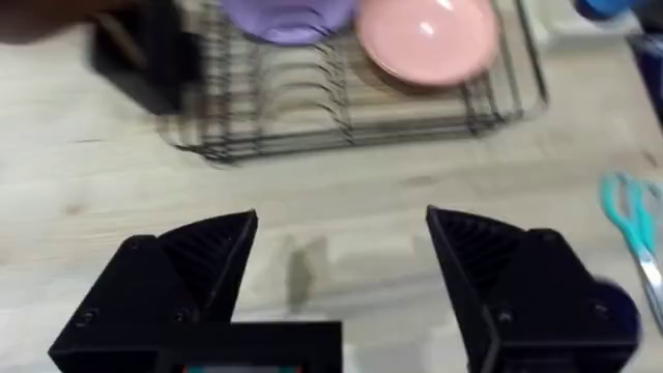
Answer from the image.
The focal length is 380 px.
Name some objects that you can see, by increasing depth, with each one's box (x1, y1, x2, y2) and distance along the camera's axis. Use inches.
1. teal scissors: [601, 172, 663, 333], 18.5 in
2. white plastic container: [523, 0, 641, 51], 19.0 in
3. black wire dish rack: [160, 0, 548, 164], 19.2 in
4. pink bowl: [356, 0, 498, 86], 19.5 in

